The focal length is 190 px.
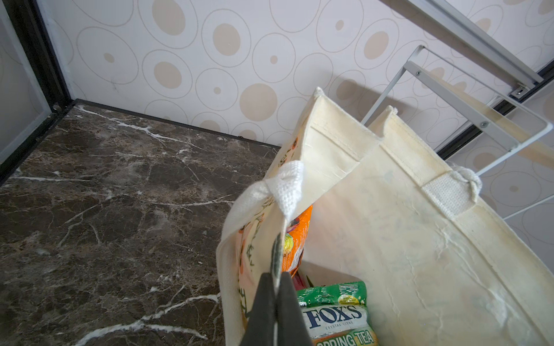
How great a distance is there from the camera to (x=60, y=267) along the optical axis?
257 mm

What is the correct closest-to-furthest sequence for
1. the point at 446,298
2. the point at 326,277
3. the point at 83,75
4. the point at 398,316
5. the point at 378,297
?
the point at 446,298
the point at 398,316
the point at 378,297
the point at 326,277
the point at 83,75

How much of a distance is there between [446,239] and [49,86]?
71.4 cm

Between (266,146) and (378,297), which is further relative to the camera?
(266,146)

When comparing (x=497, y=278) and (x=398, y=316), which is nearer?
(x=497, y=278)

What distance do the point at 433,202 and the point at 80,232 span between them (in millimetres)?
464

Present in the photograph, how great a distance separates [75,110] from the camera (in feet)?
1.342

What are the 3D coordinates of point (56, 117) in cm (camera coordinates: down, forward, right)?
(-10.5, 38.8, -43.7)

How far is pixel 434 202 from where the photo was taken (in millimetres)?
199

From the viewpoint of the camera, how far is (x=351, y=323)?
23.9 cm

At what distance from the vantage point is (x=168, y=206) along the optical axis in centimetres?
36.3

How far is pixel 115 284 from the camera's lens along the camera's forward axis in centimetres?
26.8

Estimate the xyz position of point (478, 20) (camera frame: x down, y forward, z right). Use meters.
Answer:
(-0.335, 0.453, 0.477)

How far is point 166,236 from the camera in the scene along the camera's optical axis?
1.080 feet

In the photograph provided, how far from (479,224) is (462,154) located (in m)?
0.774

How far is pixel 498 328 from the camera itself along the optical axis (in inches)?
6.94

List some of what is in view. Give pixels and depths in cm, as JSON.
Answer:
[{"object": "grocery bag", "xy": [389, 239], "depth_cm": 23.6}]

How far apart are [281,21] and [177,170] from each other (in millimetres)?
369
